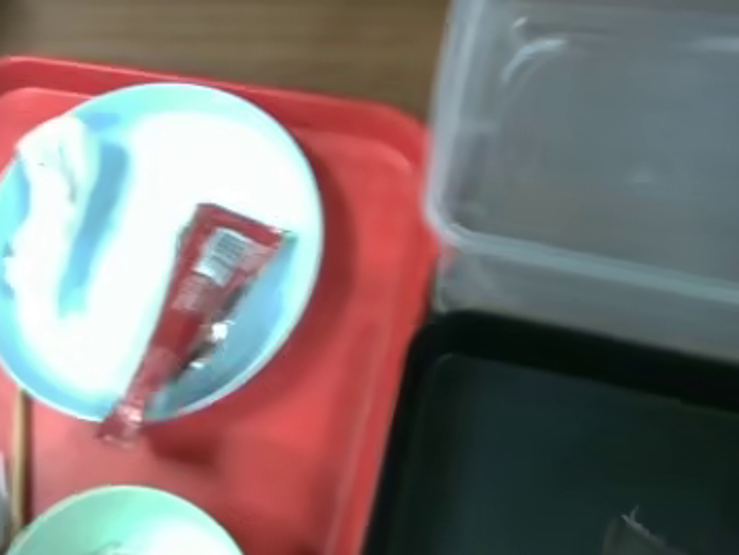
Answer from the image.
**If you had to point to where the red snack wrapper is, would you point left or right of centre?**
Left.

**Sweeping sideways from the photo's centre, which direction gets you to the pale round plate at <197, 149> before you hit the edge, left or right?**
Left.

